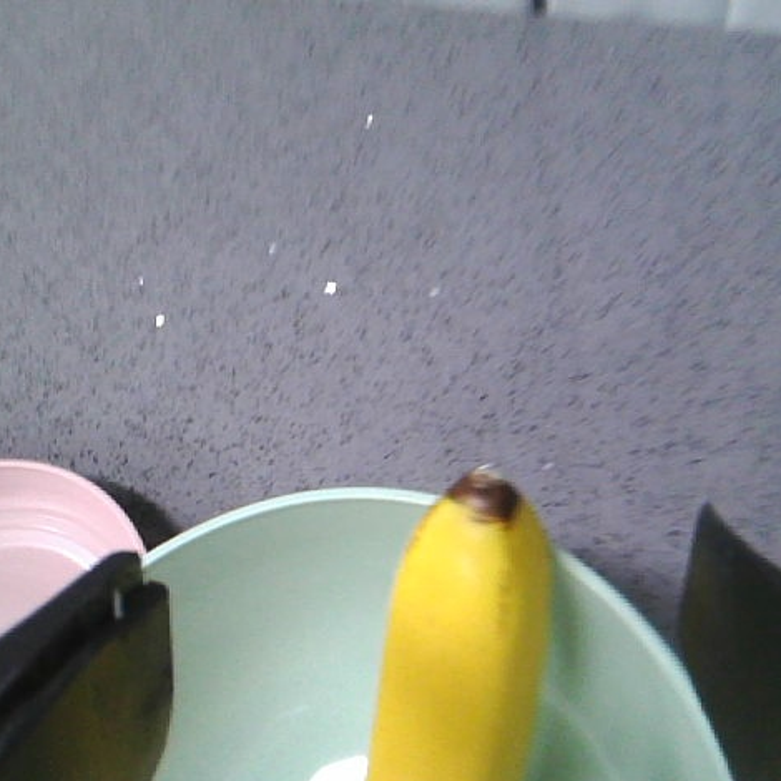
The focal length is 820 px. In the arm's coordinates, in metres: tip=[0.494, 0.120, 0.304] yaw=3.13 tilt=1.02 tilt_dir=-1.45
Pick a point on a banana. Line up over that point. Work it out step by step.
Banana: at (466, 647)
Where the gripper would land: (516, 764)
Offset right in the picture ≈ -0.006 m
Offset up in the picture ≈ 0.019 m
Picture right, in the arm's axes = (cos(yaw), sin(yaw)) = (cos(3.13), sin(3.13)) = (-1.000, 0.012)
Picture up, in the arm's axes = (-sin(yaw), cos(yaw)) = (-0.012, -1.000)
Move = offset right × picture right + offset up × picture up = -0.006 × (-1.000, 0.012) + 0.019 × (-0.012, -1.000) = (0.006, -0.019) m
New position = tip + move = (0.494, 0.120) + (0.006, -0.019) = (0.500, 0.101) m
Distance to move = √(0.006² + (-0.019)²) = 0.01992 m
Lined up already (within 0.02 m)? 0.01992 < 0.02, so yes
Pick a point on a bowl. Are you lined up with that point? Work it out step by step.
Bowl: at (281, 582)
Where the gripper would land: (516, 764)
Offset right in the picture ≈ -0.067 m
Offset up in the picture ≈ 0.056 m
Picture right, in the arm's axes = (cos(yaw), sin(yaw)) = (cos(3.13), sin(3.13)) = (-1.000, 0.012)
Picture up, in the arm's axes = (-sin(yaw), cos(yaw)) = (-0.012, -1.000)
Move = offset right × picture right + offset up × picture up = -0.067 × (-1.000, 0.012) + 0.056 × (-0.012, -1.000) = (0.066, -0.057) m
New position = tip + move = (0.494, 0.120) + (0.066, -0.057) = (0.560, 0.063) m
Distance to move = √(0.066² + (-0.057)²) = 0.087 m
Lined up (within 0.02 m)? 0.087 ≥ 0.02, so no
